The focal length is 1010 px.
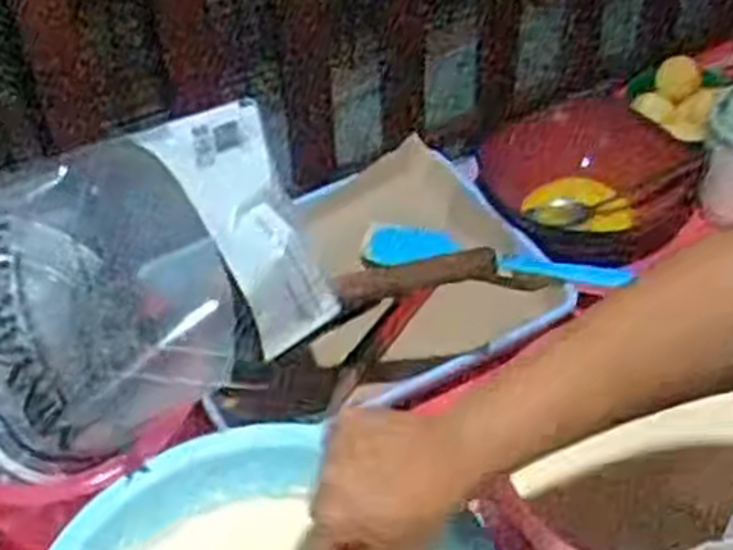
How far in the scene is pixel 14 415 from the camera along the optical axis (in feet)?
2.165

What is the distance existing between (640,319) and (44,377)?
39.4cm

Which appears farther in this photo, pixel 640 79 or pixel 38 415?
pixel 640 79

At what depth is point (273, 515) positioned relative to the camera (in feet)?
2.299

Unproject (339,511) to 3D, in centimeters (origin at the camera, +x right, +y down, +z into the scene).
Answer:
(-1.5, 12.7, 54.5)

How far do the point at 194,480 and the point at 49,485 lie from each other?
0.095 metres

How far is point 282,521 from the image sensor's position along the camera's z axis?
0.703 metres

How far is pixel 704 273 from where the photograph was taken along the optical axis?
19.28 inches

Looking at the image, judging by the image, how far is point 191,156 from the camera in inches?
26.12

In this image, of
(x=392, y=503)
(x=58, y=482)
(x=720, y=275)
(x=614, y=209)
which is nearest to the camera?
(x=720, y=275)

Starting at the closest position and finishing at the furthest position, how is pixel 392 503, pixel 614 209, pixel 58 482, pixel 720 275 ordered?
pixel 720 275
pixel 392 503
pixel 58 482
pixel 614 209

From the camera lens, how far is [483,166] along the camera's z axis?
97.9 cm

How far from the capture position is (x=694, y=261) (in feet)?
1.611

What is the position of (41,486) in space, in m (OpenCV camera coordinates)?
(-0.215, 0.140, 0.661)

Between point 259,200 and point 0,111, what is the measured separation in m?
0.647

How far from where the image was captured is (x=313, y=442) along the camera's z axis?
0.688m

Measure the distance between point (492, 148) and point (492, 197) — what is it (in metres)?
0.049

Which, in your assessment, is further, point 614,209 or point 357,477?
point 614,209

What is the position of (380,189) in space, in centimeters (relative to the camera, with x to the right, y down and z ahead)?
(1.3, -8.0, 95.2)

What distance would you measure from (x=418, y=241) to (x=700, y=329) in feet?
1.399

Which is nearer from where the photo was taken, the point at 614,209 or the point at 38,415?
the point at 38,415

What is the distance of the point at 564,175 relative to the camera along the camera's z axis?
96.2cm

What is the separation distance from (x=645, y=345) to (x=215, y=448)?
30.9 centimetres
